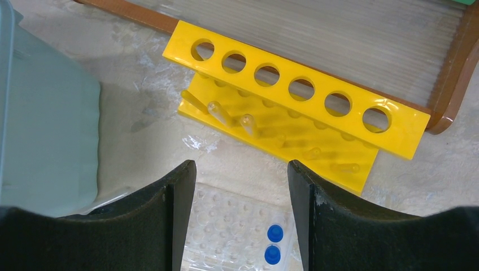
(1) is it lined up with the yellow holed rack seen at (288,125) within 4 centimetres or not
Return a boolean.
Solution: false
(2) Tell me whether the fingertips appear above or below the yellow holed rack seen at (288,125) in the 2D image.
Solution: The fingertips appear below the yellow holed rack seen at (288,125) in the 2D image.
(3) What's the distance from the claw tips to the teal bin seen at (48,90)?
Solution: My estimate: 21.2 centimetres.
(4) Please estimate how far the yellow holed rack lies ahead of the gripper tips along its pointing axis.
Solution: Roughly 10.2 centimetres ahead of the tips.
